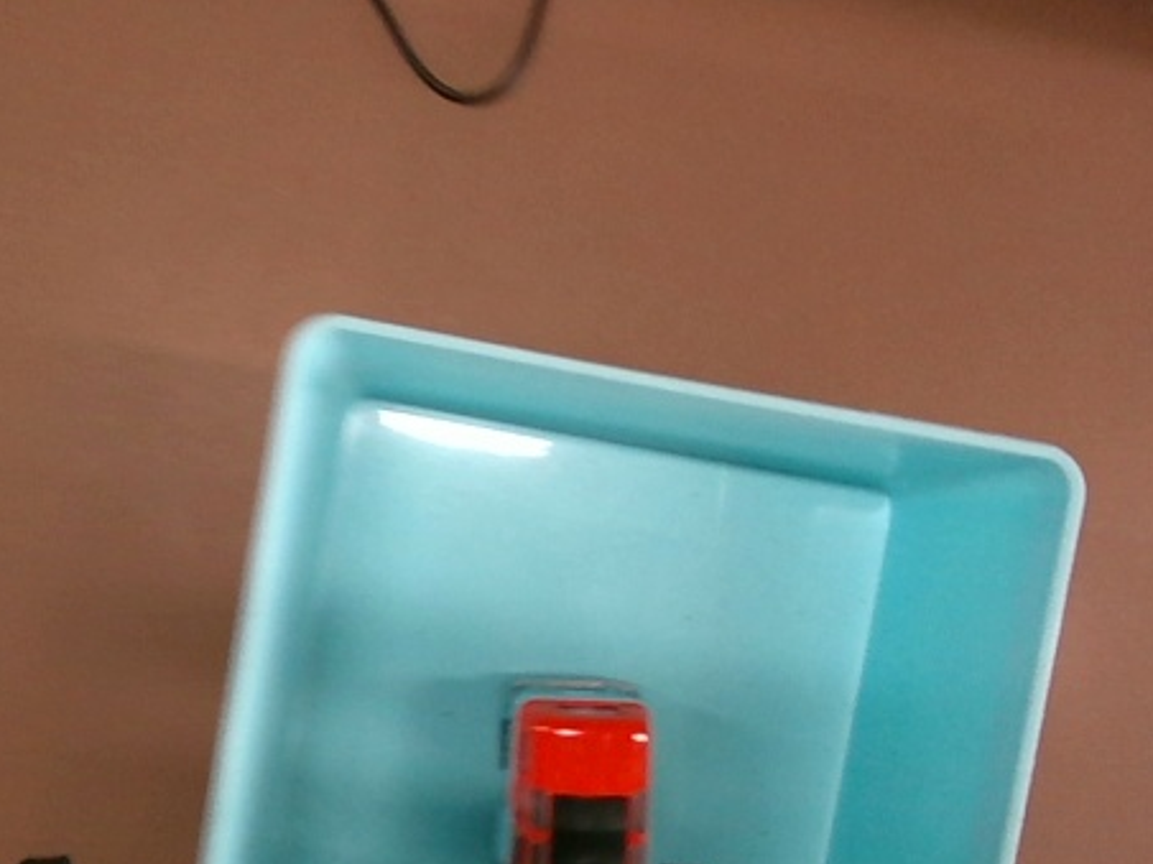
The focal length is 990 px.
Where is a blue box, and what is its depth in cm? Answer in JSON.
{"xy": [945, 681], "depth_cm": 33.7}
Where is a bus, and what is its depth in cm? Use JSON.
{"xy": [577, 862], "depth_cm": 33.3}
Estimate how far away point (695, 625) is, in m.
0.393
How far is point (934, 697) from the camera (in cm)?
34.3
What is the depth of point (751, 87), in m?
0.392
